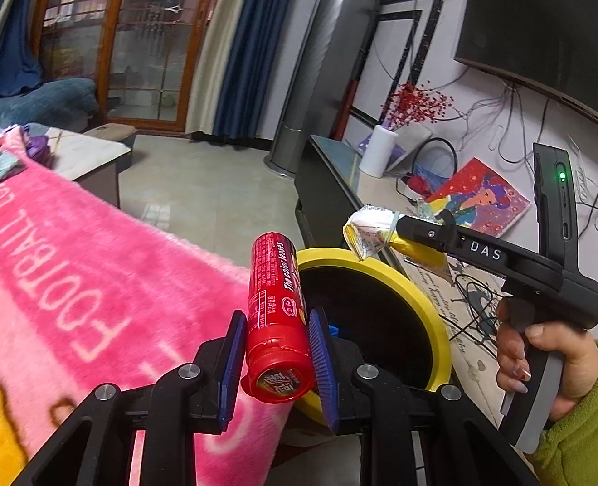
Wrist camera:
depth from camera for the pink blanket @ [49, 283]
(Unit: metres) Roughly 0.171 m
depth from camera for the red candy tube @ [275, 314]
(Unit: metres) Roughly 0.111 m
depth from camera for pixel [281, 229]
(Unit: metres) Roughly 1.372 m
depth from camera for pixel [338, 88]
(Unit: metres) Roughly 1.649 m
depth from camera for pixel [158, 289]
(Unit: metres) Roughly 0.213 m
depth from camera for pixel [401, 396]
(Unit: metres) Roughly 0.064 m
